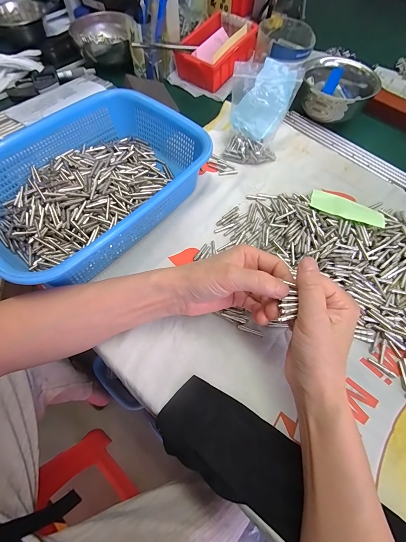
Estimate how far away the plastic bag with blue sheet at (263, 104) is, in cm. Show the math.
Edges: (269, 57), (248, 164)
Actual size ≈ 16.0 cm
Size in the image = sqrt((269 - 248)^2 + (164 - 57)^2) = 109 px
Focal length ≈ 260 px
Depth = focal length * actual size / size in the image = 260 * 16.0 / 109 = 38.2 cm
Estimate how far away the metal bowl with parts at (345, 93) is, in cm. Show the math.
Edges: (301, 88), (381, 88)
Actual size ≈ 13.9 cm
Size in the image = 381 - 301 = 80 px
Depth = focal length * actual size / size in the image = 260 * 13.9 / 80 = 45.2 cm
